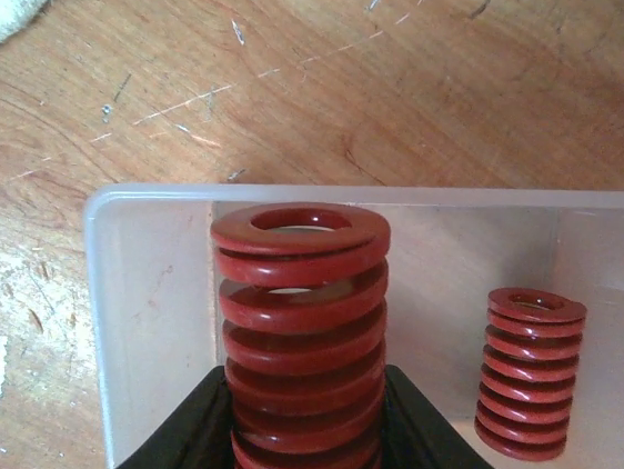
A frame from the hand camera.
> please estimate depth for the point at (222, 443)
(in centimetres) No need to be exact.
In this image, the depth of the point at (222, 443) is roughly 8 centimetres.
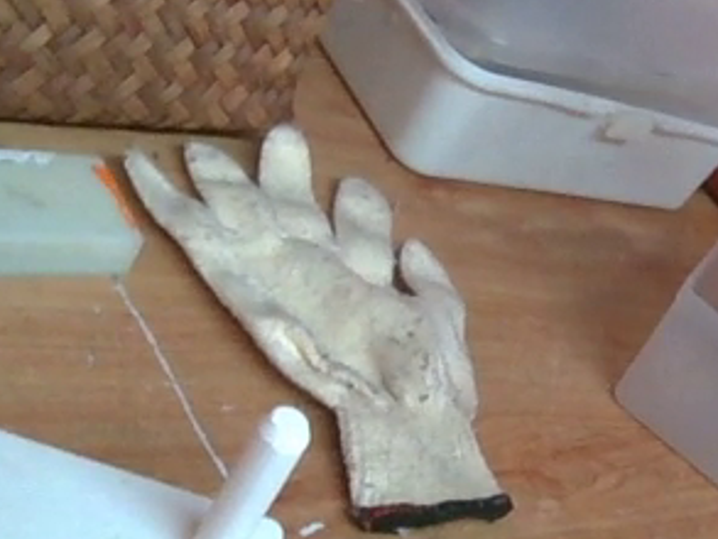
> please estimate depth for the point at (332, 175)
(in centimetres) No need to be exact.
In this image, the depth of the point at (332, 175) is roughly 49 centimetres.
